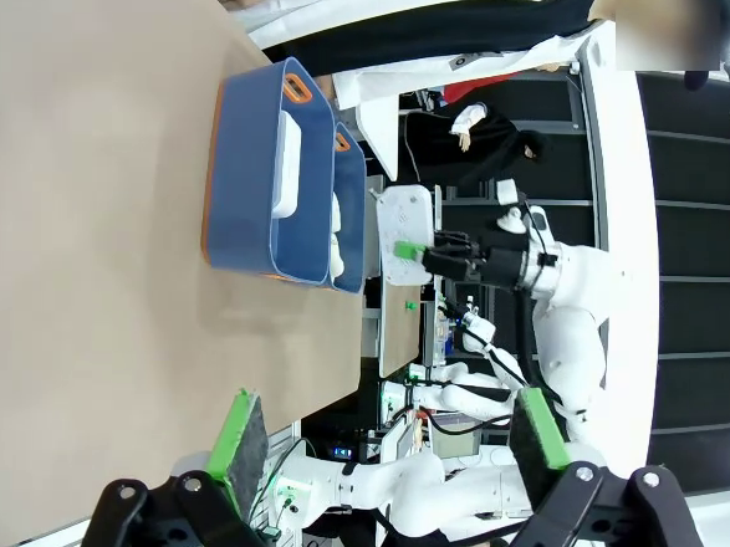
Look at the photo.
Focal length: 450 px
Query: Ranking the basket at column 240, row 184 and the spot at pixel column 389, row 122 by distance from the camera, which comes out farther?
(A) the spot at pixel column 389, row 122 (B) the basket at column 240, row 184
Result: A
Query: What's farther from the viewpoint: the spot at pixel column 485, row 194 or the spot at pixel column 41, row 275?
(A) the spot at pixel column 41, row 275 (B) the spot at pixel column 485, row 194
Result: B
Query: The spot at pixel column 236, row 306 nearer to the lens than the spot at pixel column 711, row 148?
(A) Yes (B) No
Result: A
